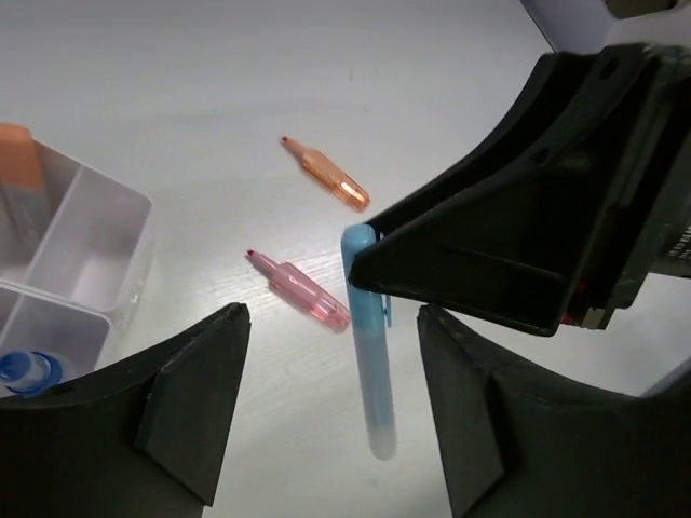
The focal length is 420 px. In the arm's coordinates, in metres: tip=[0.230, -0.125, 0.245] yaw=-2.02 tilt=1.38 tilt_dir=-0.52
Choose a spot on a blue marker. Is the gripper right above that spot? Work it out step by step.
Blue marker: pixel (368, 313)
Where the gripper would land: (246, 410)
Error right in the image ≈ 0.022 m
Error up in the image ≈ 0.010 m
Image right, in the arm's axes = (cos(yaw), sin(yaw)) = (cos(-2.02), sin(-2.02)) = (-0.434, -0.901)
Image up, in the arm's axes = (-sin(yaw), cos(yaw)) = (0.901, -0.434)
Move = error right * image right + error up * image up = 0.022 * (-0.434, -0.901) + 0.010 * (0.901, -0.434) = (-0.001, -0.024) m
New position = tip + move = (0.230, -0.125) + (-0.001, -0.024) = (0.229, -0.149) m
Length of the move = sqrt((-0.001)^2 + (-0.024)^2) = 0.024 m
Lined up (within 0.02 m)? 0.024 >= 0.02, so no
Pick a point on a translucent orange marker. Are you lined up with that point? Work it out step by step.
Translucent orange marker: pixel (327, 173)
Where the gripper would land: (246, 410)
Error right in the image ≈ 0.059 m
Error up in the image ≈ 0.245 m
Image right, in the arm's axes = (cos(yaw), sin(yaw)) = (cos(-2.02), sin(-2.02)) = (-0.434, -0.901)
Image up, in the arm's axes = (-sin(yaw), cos(yaw)) = (0.901, -0.434)
Move = error right * image right + error up * image up = 0.059 * (-0.434, -0.901) + 0.245 * (0.901, -0.434) = (0.195, -0.159) m
New position = tip + move = (0.230, -0.125) + (0.195, -0.159) = (0.425, -0.284) m
Length of the move = sqrt(0.195^2 + (-0.159)^2) = 0.252 m
Lined up (within 0.02 m)? 0.252 >= 0.02, so no
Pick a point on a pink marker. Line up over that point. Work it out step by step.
Pink marker: pixel (288, 281)
Where the gripper would land: (246, 410)
Error right in the image ≈ 0.025 m
Error up in the image ≈ 0.114 m
Image right, in the arm's axes = (cos(yaw), sin(yaw)) = (cos(-2.02), sin(-2.02)) = (-0.434, -0.901)
Image up, in the arm's axes = (-sin(yaw), cos(yaw)) = (0.901, -0.434)
Move = error right * image right + error up * image up = 0.025 * (-0.434, -0.901) + 0.114 * (0.901, -0.434) = (0.092, -0.072) m
New position = tip + move = (0.230, -0.125) + (0.092, -0.072) = (0.322, -0.197) m
Length of the move = sqrt(0.092^2 + (-0.072)^2) = 0.117 m
Lined up before moving (within 0.02 m)? 0.117 >= 0.02, so no
